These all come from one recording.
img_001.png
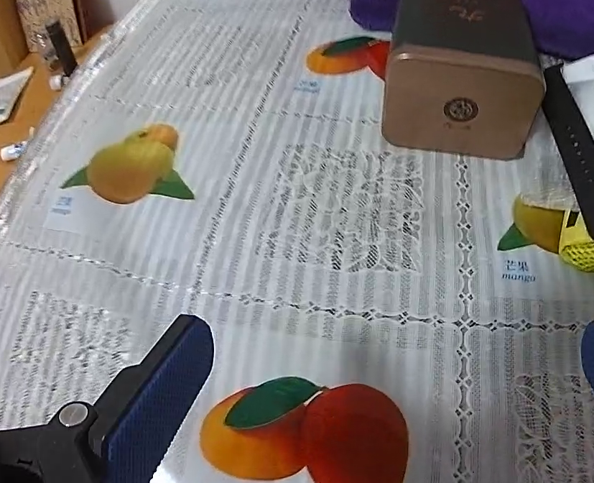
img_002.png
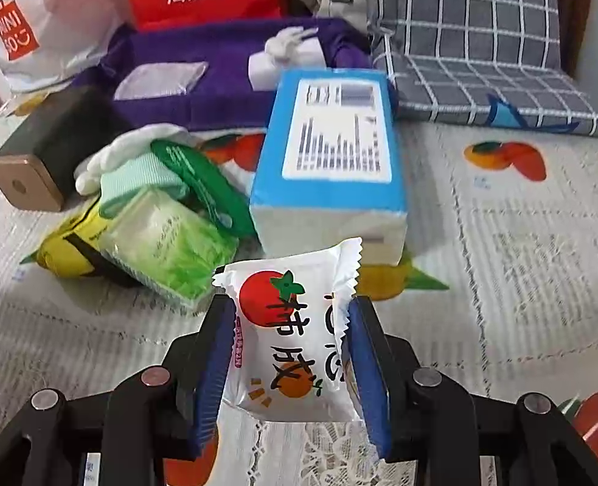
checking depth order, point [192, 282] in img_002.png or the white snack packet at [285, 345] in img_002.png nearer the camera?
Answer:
the white snack packet at [285, 345] in img_002.png
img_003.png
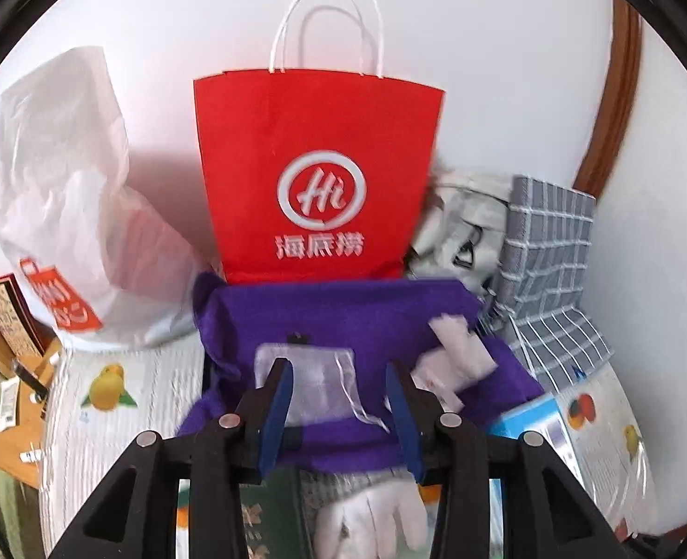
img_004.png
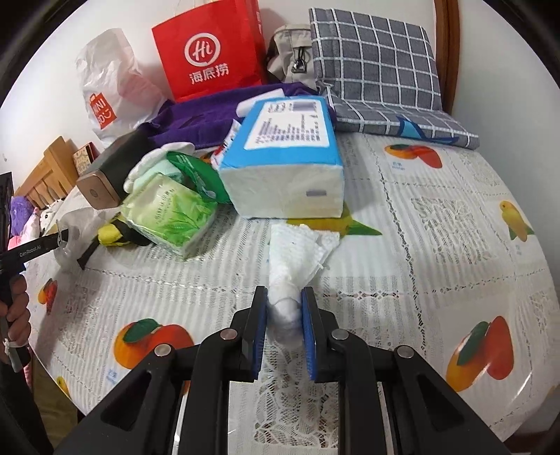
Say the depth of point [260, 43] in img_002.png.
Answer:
0.455m
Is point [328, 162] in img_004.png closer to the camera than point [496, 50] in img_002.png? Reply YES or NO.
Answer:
YES
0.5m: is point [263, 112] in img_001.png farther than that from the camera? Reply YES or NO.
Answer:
NO
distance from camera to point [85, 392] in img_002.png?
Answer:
0.195m
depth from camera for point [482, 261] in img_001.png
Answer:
0.196m
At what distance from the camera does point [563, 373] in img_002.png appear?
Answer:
0.178m
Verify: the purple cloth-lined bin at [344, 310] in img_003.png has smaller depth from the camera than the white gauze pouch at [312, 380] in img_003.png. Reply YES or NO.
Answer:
NO
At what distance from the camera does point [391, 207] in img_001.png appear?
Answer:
0.220m
